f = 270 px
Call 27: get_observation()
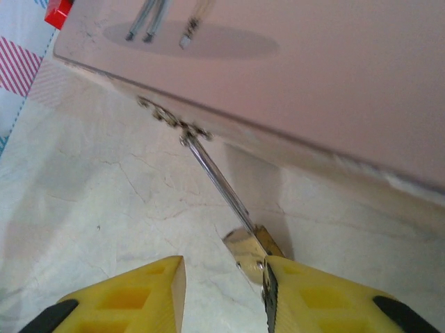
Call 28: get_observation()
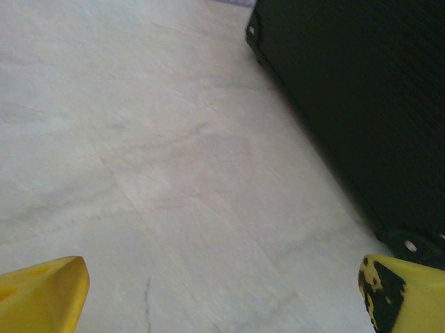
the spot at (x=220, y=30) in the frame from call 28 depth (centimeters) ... 34.6
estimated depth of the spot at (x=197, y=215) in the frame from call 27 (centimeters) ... 17.8
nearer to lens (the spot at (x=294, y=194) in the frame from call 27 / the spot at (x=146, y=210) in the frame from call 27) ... spot at (x=294, y=194) in the frame from call 27
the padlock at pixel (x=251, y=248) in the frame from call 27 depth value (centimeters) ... 12.8
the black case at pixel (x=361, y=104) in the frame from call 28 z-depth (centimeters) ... 20.2
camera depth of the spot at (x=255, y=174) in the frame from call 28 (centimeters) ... 22.1
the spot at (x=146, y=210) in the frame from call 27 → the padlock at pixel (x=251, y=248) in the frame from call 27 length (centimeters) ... 10.7
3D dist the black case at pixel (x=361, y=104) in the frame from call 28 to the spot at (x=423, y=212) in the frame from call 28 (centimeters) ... 8.5
